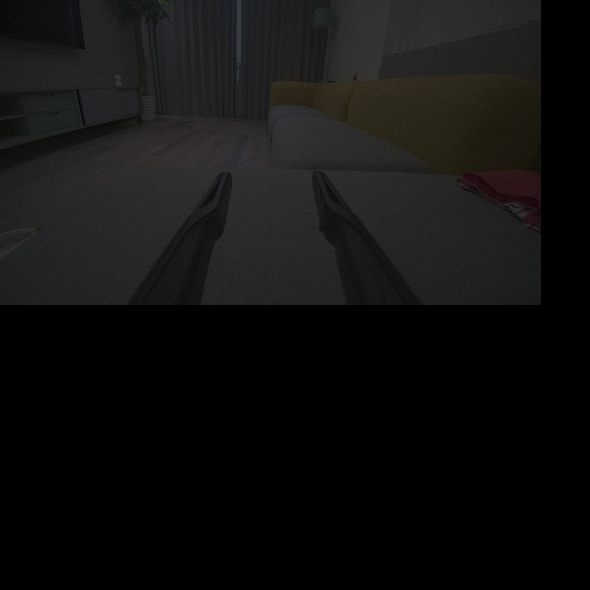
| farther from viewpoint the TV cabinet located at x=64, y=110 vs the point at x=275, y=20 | point at x=275, y=20 |
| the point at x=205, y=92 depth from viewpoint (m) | 3.58 |
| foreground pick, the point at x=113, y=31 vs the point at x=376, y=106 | point at x=376, y=106 |
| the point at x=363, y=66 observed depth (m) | 2.07 |
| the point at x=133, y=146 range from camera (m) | 1.85 |
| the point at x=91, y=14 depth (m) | 2.12 |
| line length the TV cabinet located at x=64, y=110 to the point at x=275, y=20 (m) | 3.02 |
